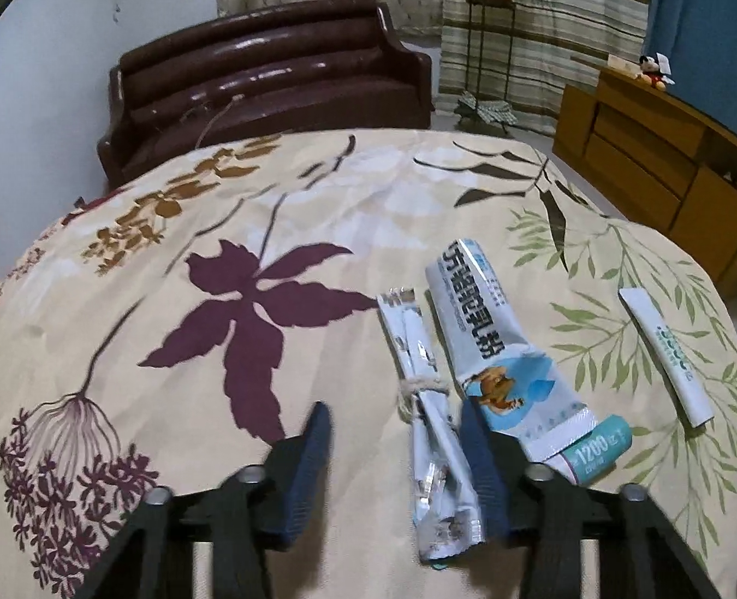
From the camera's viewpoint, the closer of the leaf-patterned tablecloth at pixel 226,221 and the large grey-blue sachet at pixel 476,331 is the large grey-blue sachet.
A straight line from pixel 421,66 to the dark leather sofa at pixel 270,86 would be 91.2 centimeters long.
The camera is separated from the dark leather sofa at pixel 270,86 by 171.5 centimeters.
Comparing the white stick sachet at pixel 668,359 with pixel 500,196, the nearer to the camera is the white stick sachet at pixel 668,359.
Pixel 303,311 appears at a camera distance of 16.3 centimeters.
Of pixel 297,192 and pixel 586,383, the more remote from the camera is pixel 297,192.
